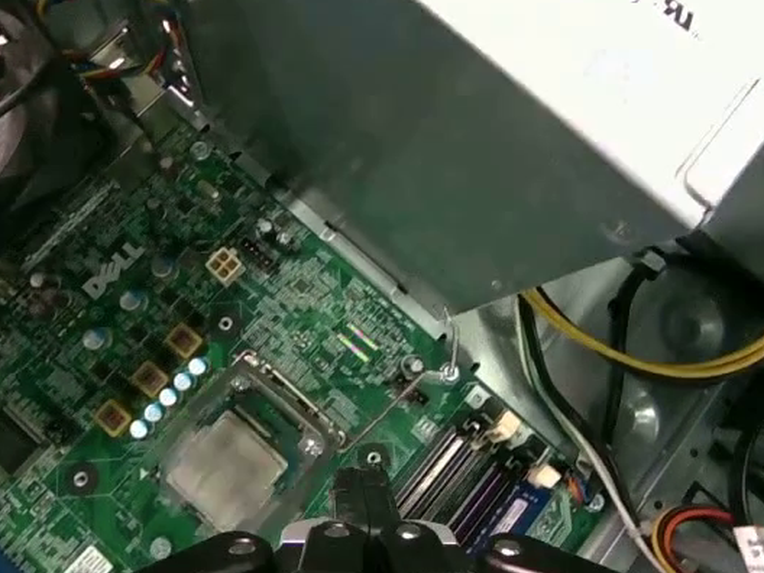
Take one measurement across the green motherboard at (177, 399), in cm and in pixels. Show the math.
Real size ≈ 16.0 cm
Opposite edges: (21, 571), (321, 242)
Size in the image = √((321 - 21)² + (571 - 242)²) = 445 px
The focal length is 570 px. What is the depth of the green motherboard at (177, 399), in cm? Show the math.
Distance from the camera = focal length · real size / size in the image = 570 · 16.0 / 445 = 20.5 cm
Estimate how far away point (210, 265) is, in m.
0.215
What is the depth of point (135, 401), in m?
0.210
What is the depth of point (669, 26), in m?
0.094
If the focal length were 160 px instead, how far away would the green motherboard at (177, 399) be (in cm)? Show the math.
Distance from the camera = focal length · real size / size in the image = 160 · 16.0 / 445 = 5.8 cm
